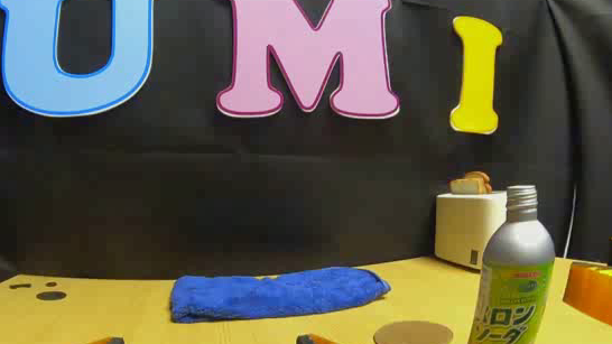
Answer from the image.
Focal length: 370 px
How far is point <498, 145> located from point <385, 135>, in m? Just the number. 0.345
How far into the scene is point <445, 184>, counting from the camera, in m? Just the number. 0.785
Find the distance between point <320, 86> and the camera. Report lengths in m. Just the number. 0.662
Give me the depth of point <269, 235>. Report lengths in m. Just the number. 0.677
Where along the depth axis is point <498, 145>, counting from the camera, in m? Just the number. 0.822
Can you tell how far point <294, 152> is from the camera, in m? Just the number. 0.671
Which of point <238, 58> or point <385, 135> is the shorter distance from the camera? point <238, 58>
